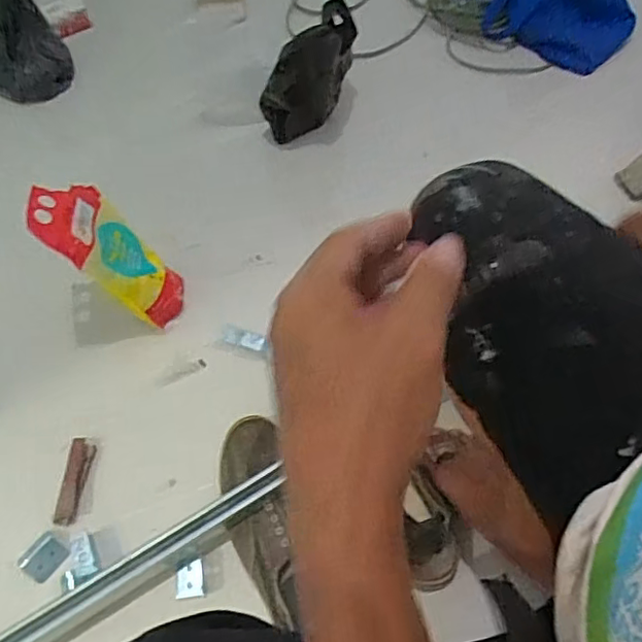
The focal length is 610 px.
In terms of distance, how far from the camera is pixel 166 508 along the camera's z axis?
770mm

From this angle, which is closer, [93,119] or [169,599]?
[169,599]

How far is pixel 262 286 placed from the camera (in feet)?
3.168

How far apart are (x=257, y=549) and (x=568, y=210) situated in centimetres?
49.4

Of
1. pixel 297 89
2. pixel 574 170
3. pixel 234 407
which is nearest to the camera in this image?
pixel 234 407

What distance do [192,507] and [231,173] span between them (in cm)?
65.8

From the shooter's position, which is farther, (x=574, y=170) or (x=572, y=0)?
(x=574, y=170)

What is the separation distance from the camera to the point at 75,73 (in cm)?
119.1

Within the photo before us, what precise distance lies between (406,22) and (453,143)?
304mm

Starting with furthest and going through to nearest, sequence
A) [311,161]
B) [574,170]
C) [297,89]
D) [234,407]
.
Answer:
[574,170], [311,161], [297,89], [234,407]

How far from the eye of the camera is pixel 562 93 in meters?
1.344

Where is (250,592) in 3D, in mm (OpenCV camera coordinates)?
(-80, 310, 708)

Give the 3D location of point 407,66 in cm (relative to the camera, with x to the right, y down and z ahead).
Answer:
(17.1, -50.3, 118.7)

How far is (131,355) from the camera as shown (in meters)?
0.871

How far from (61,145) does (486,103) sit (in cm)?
89.3

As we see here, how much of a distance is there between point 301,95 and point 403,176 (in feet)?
1.301

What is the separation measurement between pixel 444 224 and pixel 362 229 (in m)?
0.181

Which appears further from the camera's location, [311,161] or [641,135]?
[641,135]

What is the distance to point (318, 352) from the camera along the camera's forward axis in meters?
0.250

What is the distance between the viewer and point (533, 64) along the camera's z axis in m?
1.256

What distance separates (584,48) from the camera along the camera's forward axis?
1302 mm

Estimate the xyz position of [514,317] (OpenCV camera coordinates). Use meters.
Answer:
(0.152, -0.003, 0.478)

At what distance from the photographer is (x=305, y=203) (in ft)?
4.185
